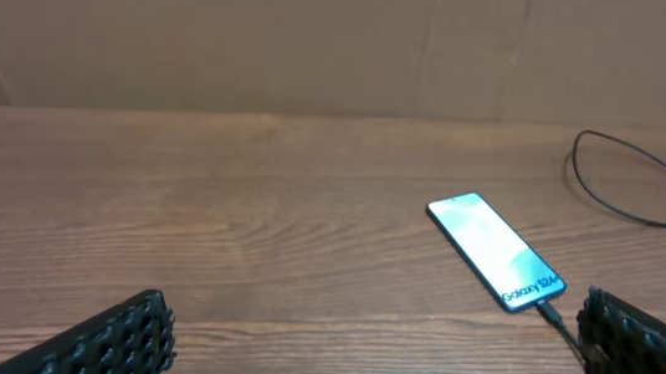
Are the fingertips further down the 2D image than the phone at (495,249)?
Yes.
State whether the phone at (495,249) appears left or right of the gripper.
Right.
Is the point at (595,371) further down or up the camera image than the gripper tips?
Down.
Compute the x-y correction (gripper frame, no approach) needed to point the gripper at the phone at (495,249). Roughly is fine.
Right by 139 mm, then down by 192 mm.
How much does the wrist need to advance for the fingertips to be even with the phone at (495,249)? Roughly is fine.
279 mm.
